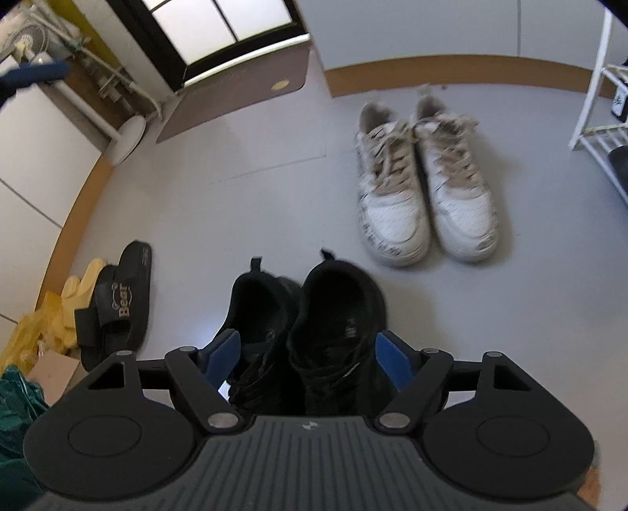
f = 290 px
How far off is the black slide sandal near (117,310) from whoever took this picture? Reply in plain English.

Around 48.4 cm.

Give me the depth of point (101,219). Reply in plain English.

Maybe 81.3 cm.

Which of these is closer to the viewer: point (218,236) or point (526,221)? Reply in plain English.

Closer: point (526,221)

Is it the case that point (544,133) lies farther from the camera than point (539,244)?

yes

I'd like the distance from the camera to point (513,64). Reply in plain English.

I'd say 43.7 cm.

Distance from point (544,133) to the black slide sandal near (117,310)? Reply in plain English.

It comes to 96.1 cm.

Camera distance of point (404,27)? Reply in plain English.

It's 43.4 cm away.

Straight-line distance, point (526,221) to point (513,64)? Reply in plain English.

Somewhere around 42.5 cm.

